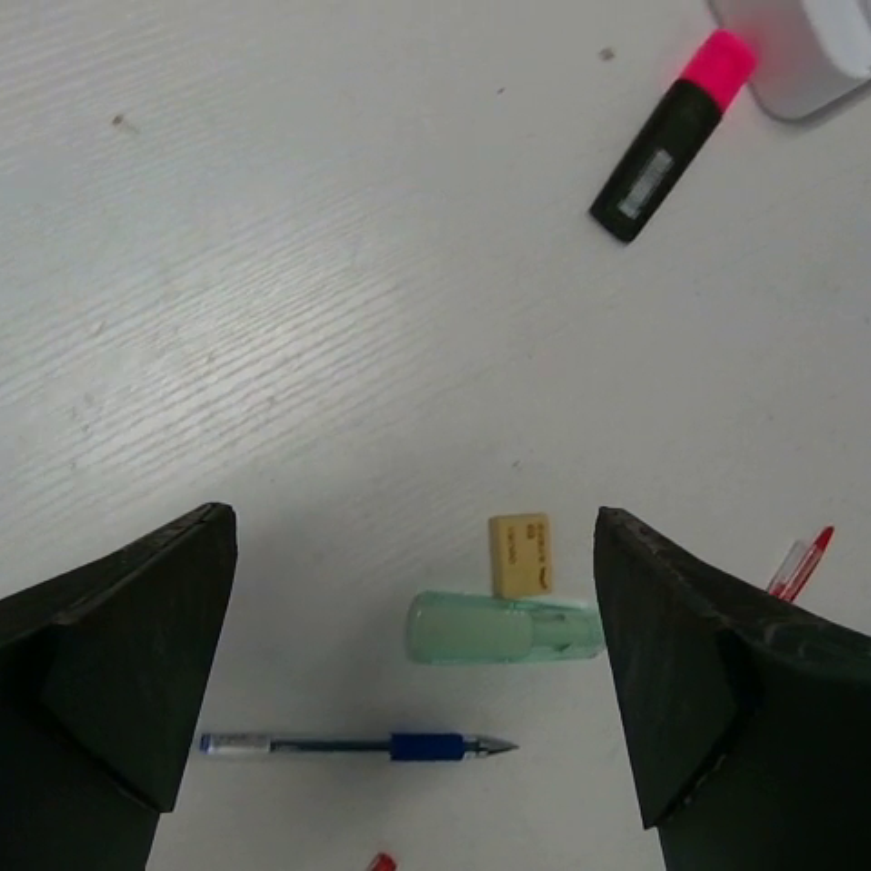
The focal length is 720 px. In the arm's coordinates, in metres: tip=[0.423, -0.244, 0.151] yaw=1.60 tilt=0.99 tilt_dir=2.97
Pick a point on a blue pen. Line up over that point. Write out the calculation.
Blue pen: pixel (360, 744)
Going straight down, the gripper lands at: (325, 509)
Offset right in the picture ≈ 0.015 m
Offset up in the picture ≈ -0.091 m
Picture right, in the arm's axes = (cos(yaw), sin(yaw)) = (cos(1.60), sin(1.60)) = (-0.029, 1.000)
Picture up, in the arm's axes = (-sin(yaw), cos(yaw)) = (-1.000, -0.029)
Move = offset right * picture right + offset up * picture up = 0.015 * (-0.029, 1.000) + (-0.091) * (-1.000, -0.029) = (0.091, 0.018) m
Goal = tip + move = (0.423, -0.244) + (0.091, 0.018) = (0.514, -0.226) m
Length of the move = sqrt(0.091^2 + 0.018^2) = 0.093 m
Lined up already (within 0.02 m)? 0.093 >= 0.02, so no
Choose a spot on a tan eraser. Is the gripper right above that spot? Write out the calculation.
Tan eraser: pixel (519, 552)
Going straight down, the gripper lands at: (325, 509)
Offset right in the picture ≈ 0.078 m
Offset up in the picture ≈ -0.017 m
Picture right, in the arm's axes = (cos(yaw), sin(yaw)) = (cos(1.60), sin(1.60)) = (-0.029, 1.000)
Picture up, in the arm's axes = (-sin(yaw), cos(yaw)) = (-1.000, -0.029)
Move = offset right * picture right + offset up * picture up = 0.078 * (-0.029, 1.000) + (-0.017) * (-1.000, -0.029) = (0.015, 0.078) m
Goal = tip + move = (0.423, -0.244) + (0.015, 0.078) = (0.438, -0.166) m
Length of the move = sqrt(0.015^2 + 0.078^2) = 0.079 m
Lined up (within 0.02 m)? 0.079 >= 0.02, so no
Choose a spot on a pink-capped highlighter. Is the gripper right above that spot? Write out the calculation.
Pink-capped highlighter: pixel (674, 137)
Going straight down, the gripper lands at: (325, 509)
Offset right in the picture ≈ 0.145 m
Offset up in the picture ≈ 0.161 m
Picture right, in the arm's axes = (cos(yaw), sin(yaw)) = (cos(1.60), sin(1.60)) = (-0.029, 1.000)
Picture up, in the arm's axes = (-sin(yaw), cos(yaw)) = (-1.000, -0.029)
Move = offset right * picture right + offset up * picture up = 0.145 * (-0.029, 1.000) + 0.161 * (-1.000, -0.029) = (-0.165, 0.140) m
Goal = tip + move = (0.423, -0.244) + (-0.165, 0.140) = (0.258, -0.104) m
Length of the move = sqrt((-0.165)^2 + 0.140^2) = 0.216 m
Lined up (within 0.02 m)? 0.216 >= 0.02, so no
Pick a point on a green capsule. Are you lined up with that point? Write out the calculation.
Green capsule: pixel (505, 628)
Going straight down, the gripper lands at: (325, 509)
Offset right in the picture ≈ 0.072 m
Offset up in the picture ≈ -0.047 m
Picture right, in the arm's axes = (cos(yaw), sin(yaw)) = (cos(1.60), sin(1.60)) = (-0.029, 1.000)
Picture up, in the arm's axes = (-sin(yaw), cos(yaw)) = (-1.000, -0.029)
Move = offset right * picture right + offset up * picture up = 0.072 * (-0.029, 1.000) + (-0.047) * (-1.000, -0.029) = (0.045, 0.073) m
Goal = tip + move = (0.423, -0.244) + (0.045, 0.073) = (0.468, -0.171) m
Length of the move = sqrt(0.045^2 + 0.073^2) = 0.086 m
Lined up (within 0.02 m)? 0.086 >= 0.02, so no
